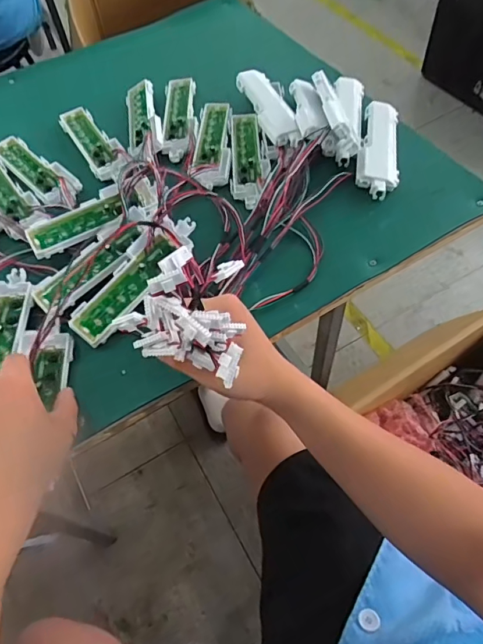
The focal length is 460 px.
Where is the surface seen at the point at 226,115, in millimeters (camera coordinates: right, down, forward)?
(-19, -267, 587)

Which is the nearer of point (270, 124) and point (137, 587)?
point (270, 124)

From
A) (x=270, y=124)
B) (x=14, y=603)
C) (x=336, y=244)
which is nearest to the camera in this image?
(x=336, y=244)

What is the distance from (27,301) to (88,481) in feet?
2.202

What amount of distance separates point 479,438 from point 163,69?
837 millimetres

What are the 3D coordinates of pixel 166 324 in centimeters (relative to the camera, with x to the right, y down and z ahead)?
(-5.2, 0.1, 31.6)

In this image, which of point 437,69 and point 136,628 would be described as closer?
point 136,628

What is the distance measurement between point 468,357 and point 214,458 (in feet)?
1.996

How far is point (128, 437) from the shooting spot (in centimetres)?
106.7

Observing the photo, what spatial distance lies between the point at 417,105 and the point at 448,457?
4.185ft

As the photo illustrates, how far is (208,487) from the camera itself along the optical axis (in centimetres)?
104.7

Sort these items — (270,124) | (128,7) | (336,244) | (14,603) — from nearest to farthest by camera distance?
(336,244) < (270,124) < (14,603) < (128,7)

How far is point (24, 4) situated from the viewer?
4.011 ft

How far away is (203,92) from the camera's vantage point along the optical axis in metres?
0.627

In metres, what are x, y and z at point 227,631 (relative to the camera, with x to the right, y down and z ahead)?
(-0.028, 0.609, 0.897)

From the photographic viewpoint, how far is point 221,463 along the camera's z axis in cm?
106.9

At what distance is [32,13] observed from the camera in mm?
1268

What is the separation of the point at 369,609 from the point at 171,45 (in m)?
0.761

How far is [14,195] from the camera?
54.0 centimetres

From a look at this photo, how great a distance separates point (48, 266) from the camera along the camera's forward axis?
483 mm

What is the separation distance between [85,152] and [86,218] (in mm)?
125

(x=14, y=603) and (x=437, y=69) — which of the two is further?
(x=437, y=69)

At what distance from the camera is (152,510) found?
1.018 meters
